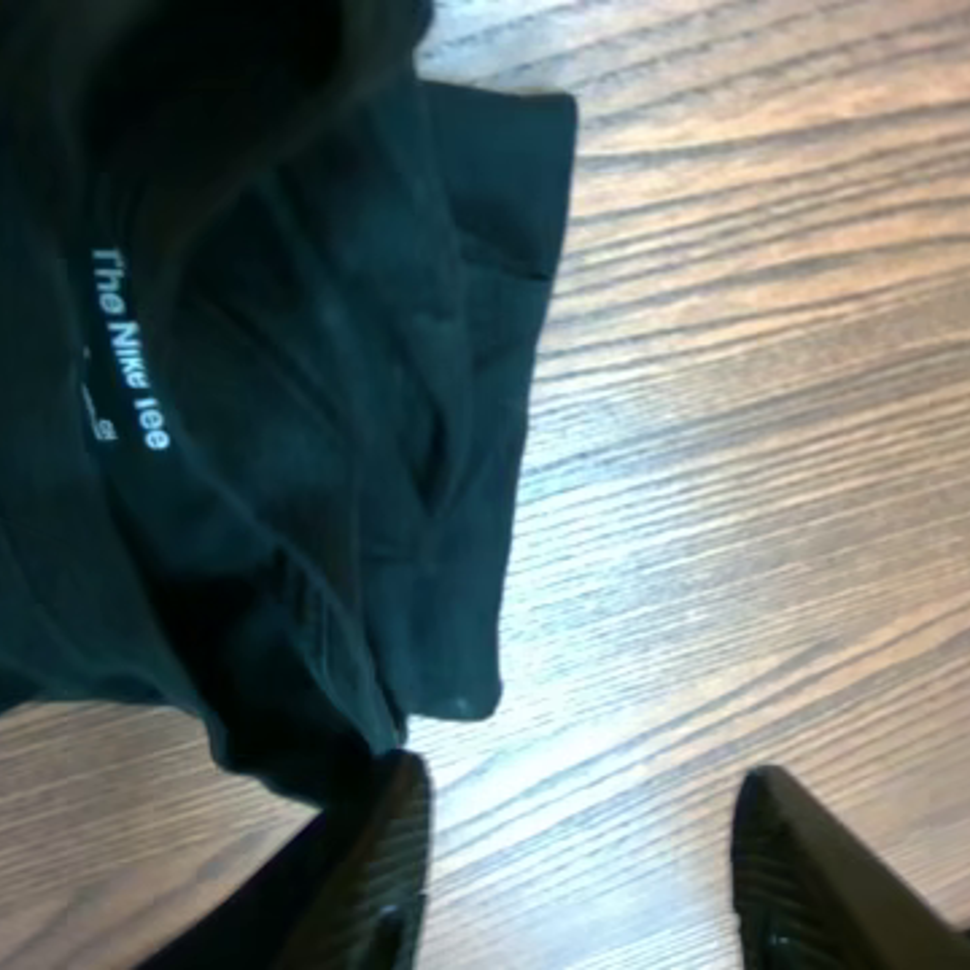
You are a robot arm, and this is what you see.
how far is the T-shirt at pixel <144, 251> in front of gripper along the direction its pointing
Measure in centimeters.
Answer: About 8.5 cm
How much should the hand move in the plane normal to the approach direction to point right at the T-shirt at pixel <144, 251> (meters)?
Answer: Left: 0.078 m and up: 0.042 m
